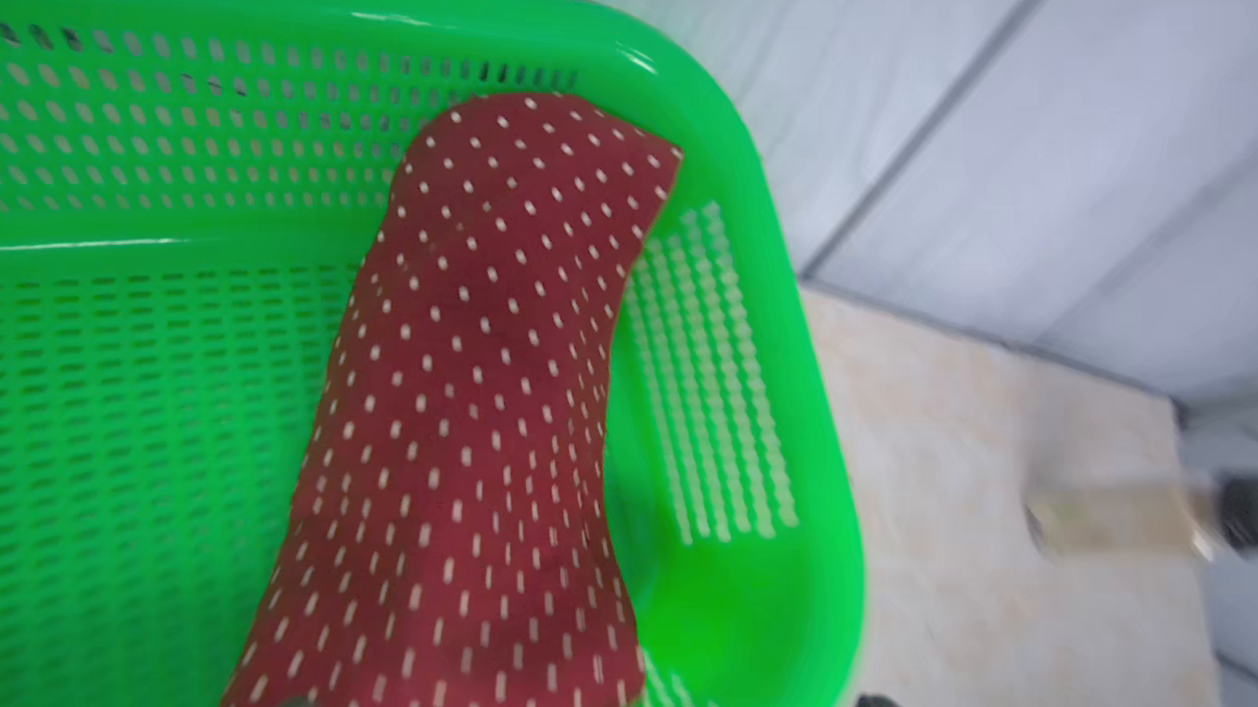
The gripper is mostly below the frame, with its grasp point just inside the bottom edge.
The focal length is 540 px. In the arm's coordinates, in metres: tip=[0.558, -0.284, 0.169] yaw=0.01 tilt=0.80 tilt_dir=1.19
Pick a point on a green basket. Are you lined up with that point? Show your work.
Green basket: pixel (813, 400)
Going straight down, the gripper lands at: (459, 631)
Gap right in the picture ≈ 0.124 m
Gap up in the picture ≈ 0.075 m
Picture right, in the arm's axes = (cos(yaw), sin(yaw)) = (cos(0.01), sin(0.01)) = (1.000, 0.010)
Picture up, in the arm's axes = (-sin(yaw), cos(yaw)) = (-0.010, 1.000)
Move = gap right × picture right + gap up × picture up = 0.124 × (1.000, 0.010) + 0.075 × (-0.010, 1.000) = (0.123, 0.076) m
Goal = tip + move = (0.558, -0.284) + (0.123, 0.076) = (0.681, -0.208) m
Length of the move = √(0.123² + 0.076²) = 0.145 m
Lined up (within 0.02 m)? 0.145 ≥ 0.02, so no
